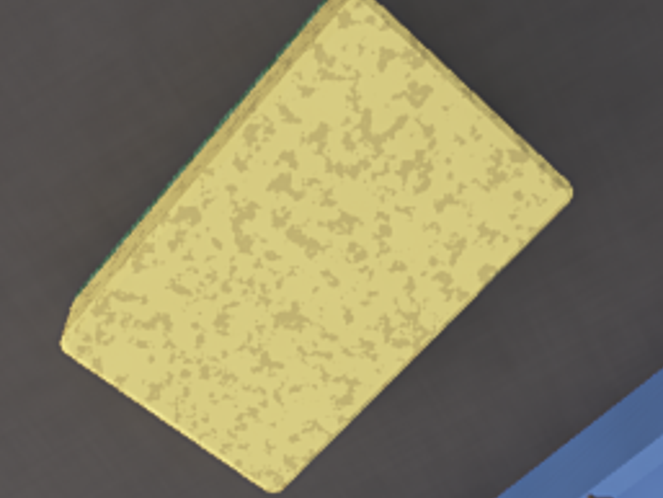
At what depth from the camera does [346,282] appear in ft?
0.755

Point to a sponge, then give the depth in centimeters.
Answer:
(313, 243), 22.5 centimeters

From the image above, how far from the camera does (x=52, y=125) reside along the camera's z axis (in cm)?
23.9

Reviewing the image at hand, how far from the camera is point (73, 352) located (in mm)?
227

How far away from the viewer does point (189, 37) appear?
0.774ft

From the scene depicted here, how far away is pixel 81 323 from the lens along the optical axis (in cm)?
22.6

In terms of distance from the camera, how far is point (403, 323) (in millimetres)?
236

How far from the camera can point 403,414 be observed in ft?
0.923
